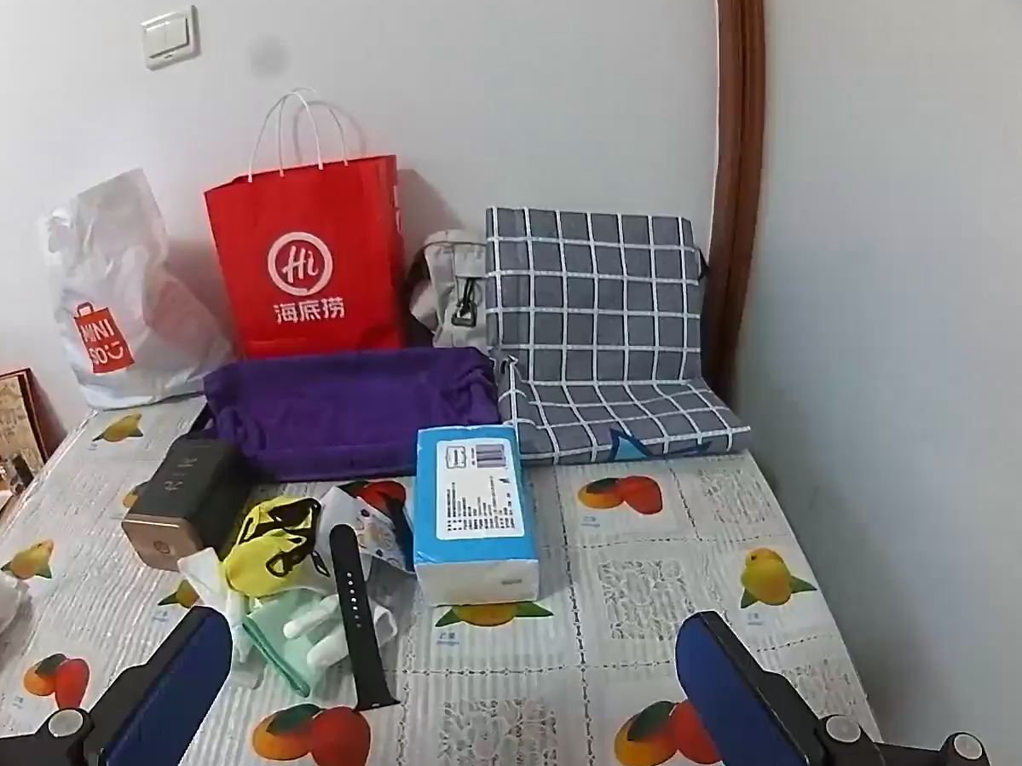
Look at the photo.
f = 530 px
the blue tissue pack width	9.0 centimeters.
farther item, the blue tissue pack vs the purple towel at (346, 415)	The purple towel.
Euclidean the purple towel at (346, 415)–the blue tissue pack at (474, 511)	26.8 centimeters.
